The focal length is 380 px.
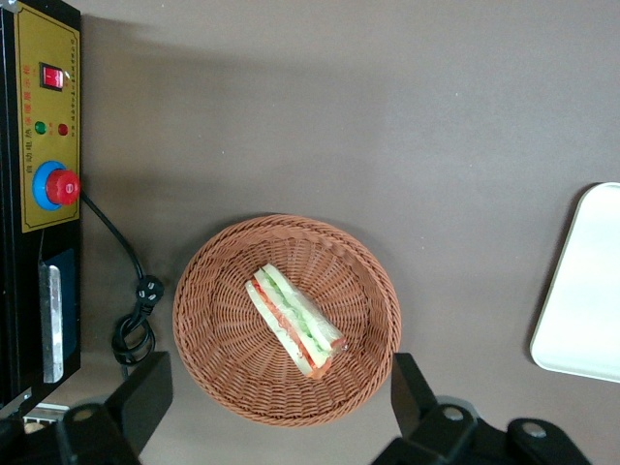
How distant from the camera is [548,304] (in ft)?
1.659

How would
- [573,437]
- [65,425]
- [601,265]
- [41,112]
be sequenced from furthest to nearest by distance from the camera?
[573,437], [601,265], [41,112], [65,425]

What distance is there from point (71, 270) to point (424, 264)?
18.69 inches

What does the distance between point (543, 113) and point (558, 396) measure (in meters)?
0.399

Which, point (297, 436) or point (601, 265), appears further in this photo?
point (297, 436)

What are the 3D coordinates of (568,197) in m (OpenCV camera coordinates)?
(0.330, -0.052, 0.481)

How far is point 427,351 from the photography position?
53.6 centimetres

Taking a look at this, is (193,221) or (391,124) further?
(193,221)

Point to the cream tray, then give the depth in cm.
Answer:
(586,291), 50.3 cm

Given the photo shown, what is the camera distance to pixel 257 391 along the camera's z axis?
53.0 cm

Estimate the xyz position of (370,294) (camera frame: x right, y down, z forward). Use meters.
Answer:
(0.076, 0.076, 0.496)

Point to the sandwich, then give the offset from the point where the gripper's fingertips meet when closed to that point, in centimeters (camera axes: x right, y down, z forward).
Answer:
(294, 320), offset (-0.9, 4.2, 26.9)

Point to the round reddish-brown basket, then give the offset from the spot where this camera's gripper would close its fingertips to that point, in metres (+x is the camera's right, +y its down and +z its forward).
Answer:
[208,291], offset (-0.129, 0.020, 0.346)

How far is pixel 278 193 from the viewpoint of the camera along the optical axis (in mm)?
495

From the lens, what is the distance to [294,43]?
45.7 cm

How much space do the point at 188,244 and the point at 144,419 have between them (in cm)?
41.1

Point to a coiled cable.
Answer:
[136, 315]

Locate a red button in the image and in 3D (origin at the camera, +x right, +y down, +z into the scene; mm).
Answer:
(48, 184), at (-303, -61, 428)

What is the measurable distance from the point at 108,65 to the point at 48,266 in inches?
10.24

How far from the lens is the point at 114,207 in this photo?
50.9cm

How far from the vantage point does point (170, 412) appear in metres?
0.575

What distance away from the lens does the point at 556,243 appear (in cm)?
49.5
